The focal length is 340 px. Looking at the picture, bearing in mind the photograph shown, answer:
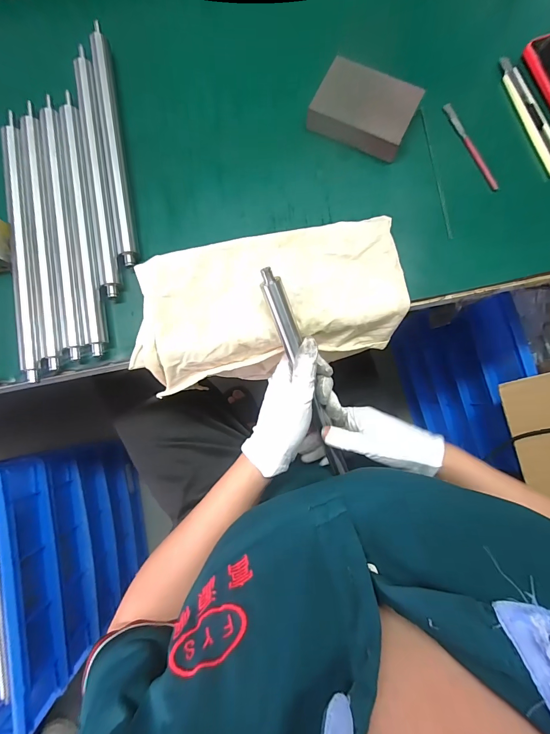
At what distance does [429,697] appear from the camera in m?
0.150

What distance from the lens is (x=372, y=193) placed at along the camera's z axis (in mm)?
341

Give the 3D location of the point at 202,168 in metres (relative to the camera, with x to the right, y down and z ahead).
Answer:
(-0.072, -0.197, 0.333)

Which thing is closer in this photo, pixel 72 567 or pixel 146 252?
pixel 146 252

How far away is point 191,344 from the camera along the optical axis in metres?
0.313

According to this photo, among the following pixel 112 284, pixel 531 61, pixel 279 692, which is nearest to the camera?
pixel 279 692

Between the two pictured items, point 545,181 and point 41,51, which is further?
point 41,51

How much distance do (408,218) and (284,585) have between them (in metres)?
0.337

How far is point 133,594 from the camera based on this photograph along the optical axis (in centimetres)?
30.6

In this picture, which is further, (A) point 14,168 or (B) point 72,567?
(B) point 72,567

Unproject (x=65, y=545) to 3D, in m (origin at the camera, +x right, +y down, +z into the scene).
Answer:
(-0.416, 0.354, 0.665)

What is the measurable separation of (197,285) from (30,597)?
58.9 centimetres

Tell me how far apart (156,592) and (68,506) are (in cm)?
50.6

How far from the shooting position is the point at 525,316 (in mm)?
544

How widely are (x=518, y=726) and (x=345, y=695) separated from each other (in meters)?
0.072

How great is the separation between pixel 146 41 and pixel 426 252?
1.274ft

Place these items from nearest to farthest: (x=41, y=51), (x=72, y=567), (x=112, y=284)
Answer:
(x=112, y=284) < (x=41, y=51) < (x=72, y=567)

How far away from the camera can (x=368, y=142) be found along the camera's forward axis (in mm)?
333

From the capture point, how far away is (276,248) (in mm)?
318

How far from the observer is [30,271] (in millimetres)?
311

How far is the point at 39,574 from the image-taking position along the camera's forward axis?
0.561 metres

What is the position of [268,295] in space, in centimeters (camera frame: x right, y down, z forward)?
(-0.5, -6.1, 28.7)

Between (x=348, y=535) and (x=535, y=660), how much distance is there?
100 millimetres
